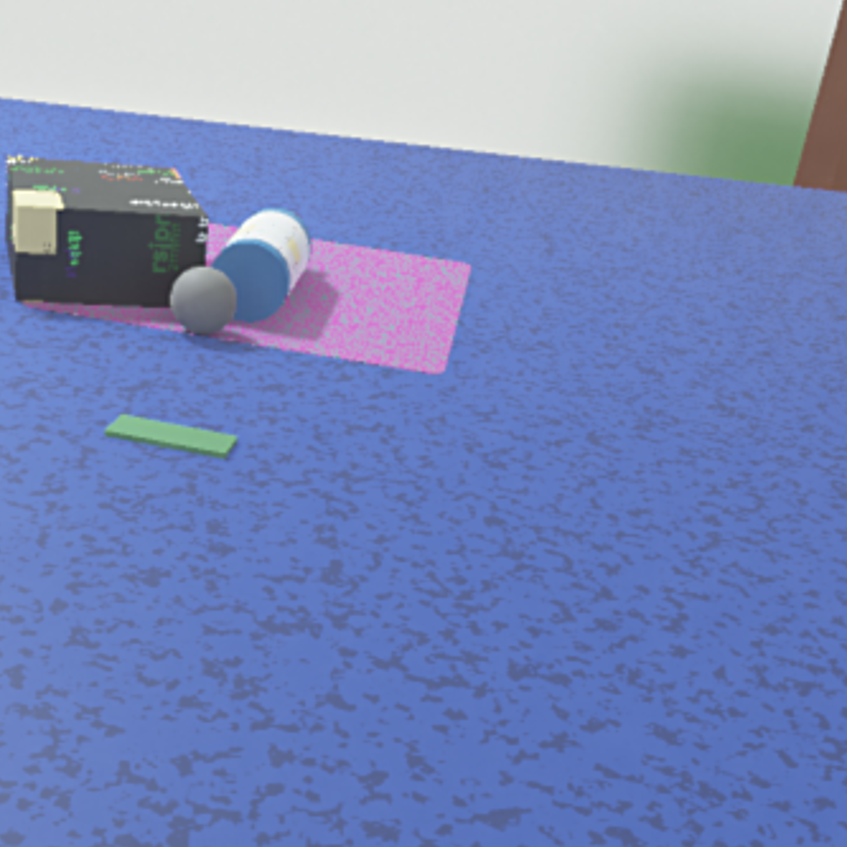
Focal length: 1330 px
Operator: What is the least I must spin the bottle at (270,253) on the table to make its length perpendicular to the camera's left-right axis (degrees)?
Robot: 0
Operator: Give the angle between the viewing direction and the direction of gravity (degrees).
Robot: 70
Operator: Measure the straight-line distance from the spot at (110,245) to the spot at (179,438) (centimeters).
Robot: 24.6
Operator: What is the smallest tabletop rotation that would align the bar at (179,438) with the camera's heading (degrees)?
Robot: 85
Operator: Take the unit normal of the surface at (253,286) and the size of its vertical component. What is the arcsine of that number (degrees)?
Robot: 0
